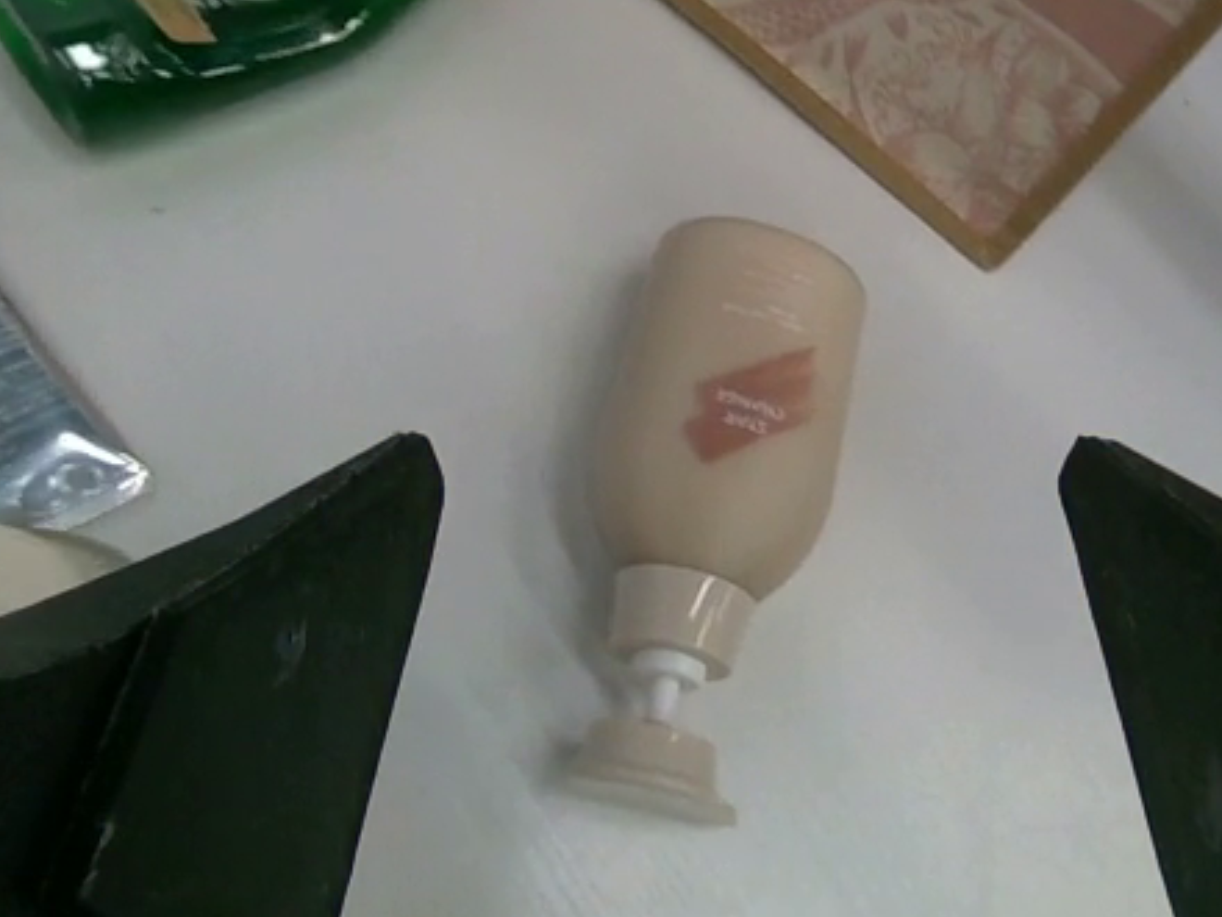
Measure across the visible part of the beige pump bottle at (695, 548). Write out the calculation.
True size ≈ 20.5 cm
Edges: (644, 809), (761, 223)
Size in the image = √((761 - 644)² + (809 - 223)²) = 598 px
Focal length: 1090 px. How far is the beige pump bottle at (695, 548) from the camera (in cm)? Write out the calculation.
Distance = focal length · true size / size in the image = 1090 · 20.5 / 598 = 37.4 cm
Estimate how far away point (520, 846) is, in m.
0.336
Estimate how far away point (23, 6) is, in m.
0.367
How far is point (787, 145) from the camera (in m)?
0.515
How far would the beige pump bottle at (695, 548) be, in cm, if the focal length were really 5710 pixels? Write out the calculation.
Distance = focal length · true size / size in the image = 5710 · 20.5 / 598 = 195.7 cm
